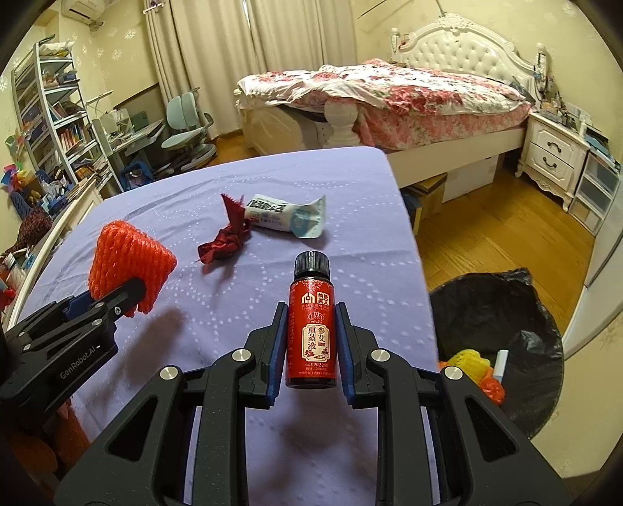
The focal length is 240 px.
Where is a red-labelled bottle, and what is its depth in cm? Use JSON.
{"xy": [312, 350], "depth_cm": 9.6}
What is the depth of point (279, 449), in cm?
10.3
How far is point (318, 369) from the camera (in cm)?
9.2
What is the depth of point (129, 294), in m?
0.123
